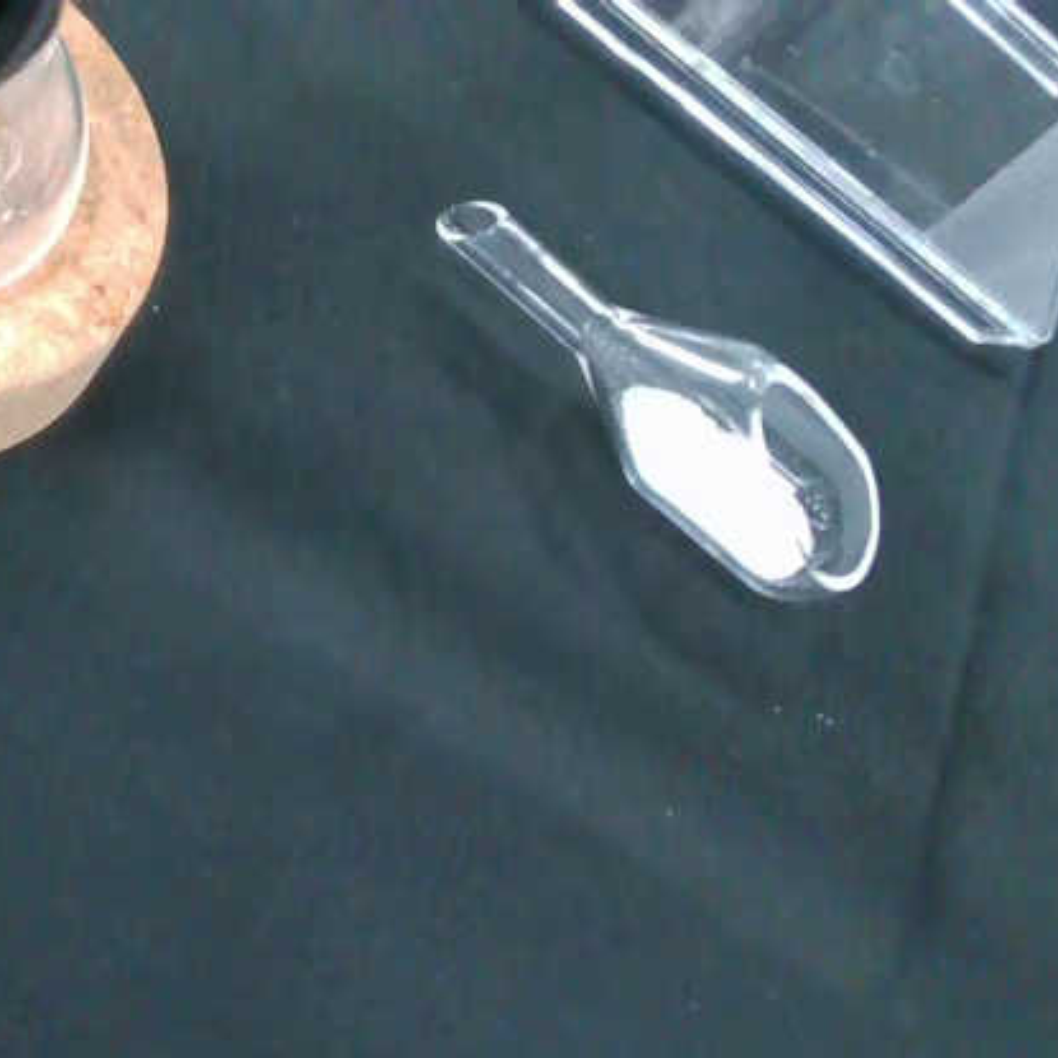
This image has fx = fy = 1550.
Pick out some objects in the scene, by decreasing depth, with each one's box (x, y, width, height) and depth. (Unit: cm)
white powder: [620, 388, 193, 193], 30.7 cm
clear plastic scoop: [438, 201, 442, 401], 30.5 cm

